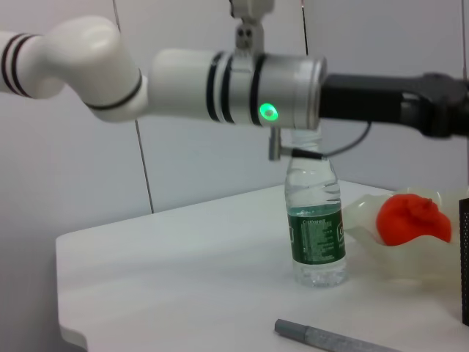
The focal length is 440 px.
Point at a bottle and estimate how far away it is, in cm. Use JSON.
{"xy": [311, 186], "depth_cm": 46.7}
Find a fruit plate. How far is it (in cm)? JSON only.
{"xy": [426, 258], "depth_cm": 44.5}
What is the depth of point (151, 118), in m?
0.90
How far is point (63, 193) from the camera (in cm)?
85.5
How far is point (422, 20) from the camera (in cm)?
71.3
